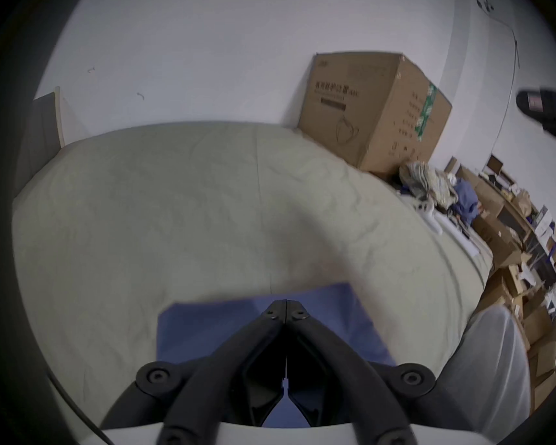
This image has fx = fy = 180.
Depth to the spot at pixel (x=230, y=191), please. Use inches.
14.5 inches.

Depth to the spot at pixel (x=286, y=167), please. Use inches.
20.1 inches.

Depth to the spot at pixel (x=347, y=334), please. Use inches.
7.1 inches.

Depth to the spot at pixel (x=214, y=304), please. Use inches.
7.5 inches.

Depth to the spot at pixel (x=249, y=150), please. Use inches.
22.3 inches.

Depth to the spot at pixel (x=244, y=164), please. Use inches.
18.9 inches.

